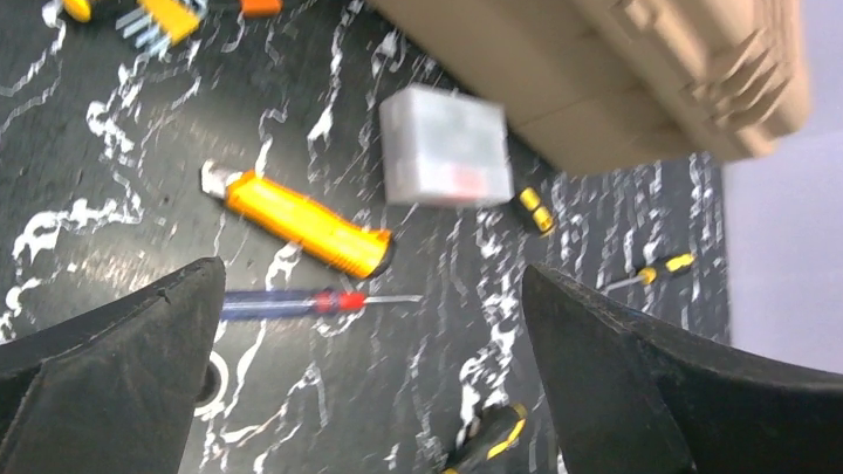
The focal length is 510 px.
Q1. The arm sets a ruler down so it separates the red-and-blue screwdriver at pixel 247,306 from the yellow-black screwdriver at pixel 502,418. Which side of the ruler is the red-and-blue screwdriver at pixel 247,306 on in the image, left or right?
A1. left

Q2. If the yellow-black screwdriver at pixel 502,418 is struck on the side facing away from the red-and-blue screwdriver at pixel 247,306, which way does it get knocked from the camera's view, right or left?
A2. left

